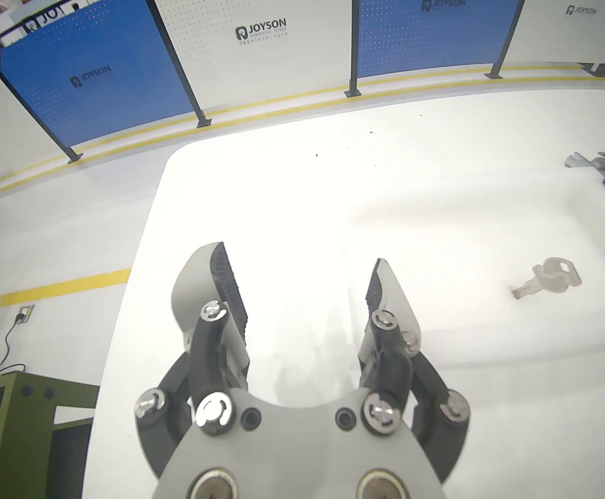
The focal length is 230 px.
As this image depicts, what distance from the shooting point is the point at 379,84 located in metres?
2.017

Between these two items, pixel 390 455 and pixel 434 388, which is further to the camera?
pixel 434 388

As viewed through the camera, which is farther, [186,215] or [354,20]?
[354,20]

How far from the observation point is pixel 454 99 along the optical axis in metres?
0.349

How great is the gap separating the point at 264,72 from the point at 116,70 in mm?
1219

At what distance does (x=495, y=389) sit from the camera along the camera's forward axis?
136 mm

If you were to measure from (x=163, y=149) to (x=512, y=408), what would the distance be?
8.465ft

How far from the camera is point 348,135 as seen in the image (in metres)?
0.325

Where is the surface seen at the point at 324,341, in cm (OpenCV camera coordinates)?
(2.0, 6.1, 16.3)

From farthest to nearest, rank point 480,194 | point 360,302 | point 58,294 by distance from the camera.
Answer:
point 58,294, point 480,194, point 360,302

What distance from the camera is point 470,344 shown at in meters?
0.151

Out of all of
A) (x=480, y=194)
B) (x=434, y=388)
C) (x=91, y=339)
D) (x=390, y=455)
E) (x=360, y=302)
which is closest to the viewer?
(x=390, y=455)

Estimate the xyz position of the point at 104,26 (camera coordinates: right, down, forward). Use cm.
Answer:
(-140.9, -168.4, 143.3)

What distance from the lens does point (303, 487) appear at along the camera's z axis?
47 millimetres

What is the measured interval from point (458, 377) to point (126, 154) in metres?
2.817

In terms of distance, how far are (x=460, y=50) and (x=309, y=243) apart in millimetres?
2894

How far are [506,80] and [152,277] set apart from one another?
3.208m

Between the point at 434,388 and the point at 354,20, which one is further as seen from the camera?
the point at 354,20

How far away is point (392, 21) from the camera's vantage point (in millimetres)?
1677

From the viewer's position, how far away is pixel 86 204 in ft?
5.733

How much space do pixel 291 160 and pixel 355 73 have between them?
2.309m

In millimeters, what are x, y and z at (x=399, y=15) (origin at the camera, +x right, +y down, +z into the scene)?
(813, -1938, 1644)

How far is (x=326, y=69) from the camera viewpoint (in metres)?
1.908
